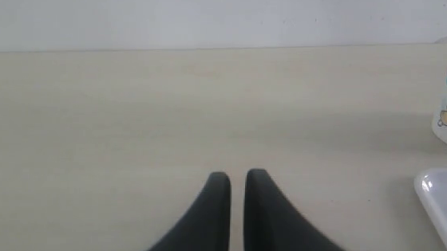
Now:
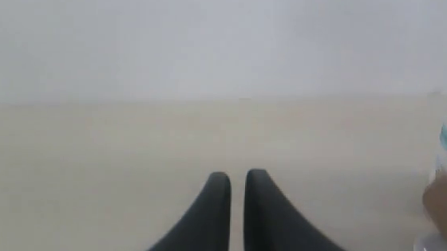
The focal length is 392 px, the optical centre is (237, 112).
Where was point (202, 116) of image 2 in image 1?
[202, 61]
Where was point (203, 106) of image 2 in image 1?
[202, 51]
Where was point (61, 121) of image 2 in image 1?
[57, 65]
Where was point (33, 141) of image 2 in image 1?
[30, 85]
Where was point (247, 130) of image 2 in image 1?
[248, 75]
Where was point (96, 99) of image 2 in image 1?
[92, 43]
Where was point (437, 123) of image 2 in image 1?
[444, 68]
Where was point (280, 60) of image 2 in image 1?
[283, 2]
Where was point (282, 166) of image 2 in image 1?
[283, 111]
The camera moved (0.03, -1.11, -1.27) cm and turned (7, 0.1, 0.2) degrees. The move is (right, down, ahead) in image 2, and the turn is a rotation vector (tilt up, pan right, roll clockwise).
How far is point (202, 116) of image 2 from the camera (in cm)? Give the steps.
Same point in image 1: (202, 61)
Lens distortion: small
Without the rotation = (202, 61) rotated by (-7, -0.1, -0.2) degrees = (202, 109)
Shift in y = 109 - 116 = -7 px, too small to triangulate
Estimated depth ≈ 65.5 cm
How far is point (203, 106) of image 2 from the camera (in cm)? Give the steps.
Same point in image 1: (202, 51)
Lens distortion: small
Without the rotation = (202, 51) rotated by (-7, -0.1, -0.2) degrees = (202, 99)
Shift in y = 99 - 106 = -7 px, too small to triangulate
Estimated depth ≈ 69.2 cm
